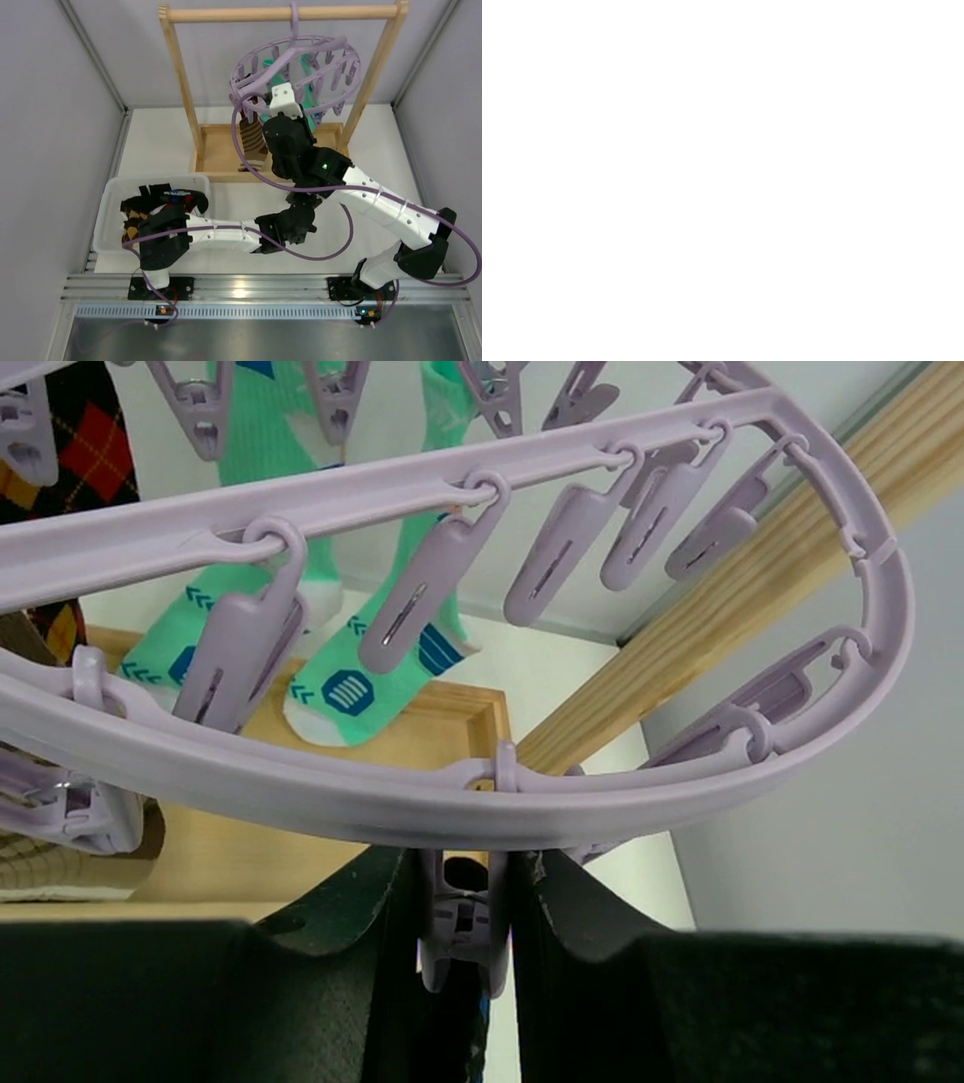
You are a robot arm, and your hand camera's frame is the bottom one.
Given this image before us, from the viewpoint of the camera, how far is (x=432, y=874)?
95mm

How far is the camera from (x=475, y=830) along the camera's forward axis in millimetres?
91

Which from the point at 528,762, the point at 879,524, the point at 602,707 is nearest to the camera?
the point at 879,524

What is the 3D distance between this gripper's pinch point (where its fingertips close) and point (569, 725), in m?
0.31

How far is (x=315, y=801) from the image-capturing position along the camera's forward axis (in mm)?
86

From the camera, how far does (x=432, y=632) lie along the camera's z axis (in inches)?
19.43

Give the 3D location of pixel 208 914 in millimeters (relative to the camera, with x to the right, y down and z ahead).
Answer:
(-190, 130, 408)

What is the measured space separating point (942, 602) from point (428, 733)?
1.592 ft

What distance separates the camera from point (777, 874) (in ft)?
2.04

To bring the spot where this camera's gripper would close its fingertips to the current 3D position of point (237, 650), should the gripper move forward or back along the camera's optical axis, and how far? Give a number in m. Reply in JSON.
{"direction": "back", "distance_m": 0.026}

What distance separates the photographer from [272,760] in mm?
84

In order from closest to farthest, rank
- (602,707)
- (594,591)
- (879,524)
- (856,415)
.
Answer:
(879,524), (602,707), (856,415), (594,591)

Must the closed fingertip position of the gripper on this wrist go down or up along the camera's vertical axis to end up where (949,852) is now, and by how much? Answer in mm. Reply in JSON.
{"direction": "down", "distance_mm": 84}

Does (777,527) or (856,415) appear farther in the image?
(856,415)

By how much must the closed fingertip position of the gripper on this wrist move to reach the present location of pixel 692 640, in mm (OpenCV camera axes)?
(129, -72, 202)

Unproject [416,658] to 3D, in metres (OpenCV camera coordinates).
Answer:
(-0.058, -0.061, 0.520)

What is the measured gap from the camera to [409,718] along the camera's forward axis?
2.025 feet

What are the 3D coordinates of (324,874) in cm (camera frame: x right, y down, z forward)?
(-13.5, 12.6, 50.4)

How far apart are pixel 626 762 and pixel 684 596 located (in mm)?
399

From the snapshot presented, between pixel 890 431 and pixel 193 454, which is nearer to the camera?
pixel 890 431

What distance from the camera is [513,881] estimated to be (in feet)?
0.30

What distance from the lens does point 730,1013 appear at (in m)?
0.03

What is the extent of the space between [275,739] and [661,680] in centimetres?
34.9

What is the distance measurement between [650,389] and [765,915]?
21.26 inches

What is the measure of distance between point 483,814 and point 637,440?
0.13 meters

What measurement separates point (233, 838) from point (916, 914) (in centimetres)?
58.4

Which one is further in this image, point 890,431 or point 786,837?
point 786,837
